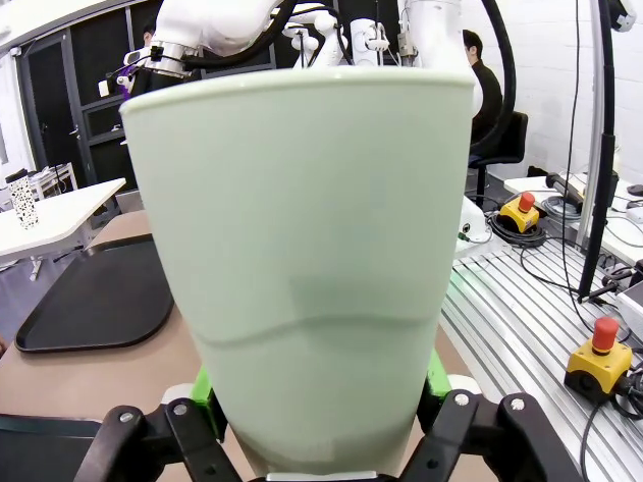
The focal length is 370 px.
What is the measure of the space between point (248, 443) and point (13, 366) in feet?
1.542

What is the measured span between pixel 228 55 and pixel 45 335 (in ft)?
1.640

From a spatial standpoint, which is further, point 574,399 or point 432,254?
point 574,399

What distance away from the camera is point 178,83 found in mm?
547

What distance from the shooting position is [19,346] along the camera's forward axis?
37.3 cm

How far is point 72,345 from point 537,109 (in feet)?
10.922

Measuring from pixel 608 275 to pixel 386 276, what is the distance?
2.593 ft

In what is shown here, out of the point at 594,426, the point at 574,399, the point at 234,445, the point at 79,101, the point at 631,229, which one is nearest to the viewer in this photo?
the point at 234,445

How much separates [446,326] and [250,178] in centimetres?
58.7

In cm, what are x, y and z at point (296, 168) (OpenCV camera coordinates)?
(-0.4, -1.2, 6.1)

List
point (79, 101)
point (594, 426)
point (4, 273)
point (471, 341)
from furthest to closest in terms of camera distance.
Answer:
point (79, 101) > point (4, 273) > point (471, 341) > point (594, 426)

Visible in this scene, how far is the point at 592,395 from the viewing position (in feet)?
1.233

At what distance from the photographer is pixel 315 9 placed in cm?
158.0

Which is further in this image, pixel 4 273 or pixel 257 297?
pixel 4 273

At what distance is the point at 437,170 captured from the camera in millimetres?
66

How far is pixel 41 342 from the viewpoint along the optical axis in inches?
15.30

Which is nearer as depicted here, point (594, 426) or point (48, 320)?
point (594, 426)

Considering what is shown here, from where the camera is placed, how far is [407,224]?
0.069 m

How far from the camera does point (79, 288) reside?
1.719 ft

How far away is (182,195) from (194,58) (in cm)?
57.8

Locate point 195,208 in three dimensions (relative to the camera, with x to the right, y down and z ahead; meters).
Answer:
(-0.023, -0.006, 0.065)

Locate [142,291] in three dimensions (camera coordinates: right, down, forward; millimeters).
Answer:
(-265, 74, 498)

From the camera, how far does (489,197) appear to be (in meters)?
2.560
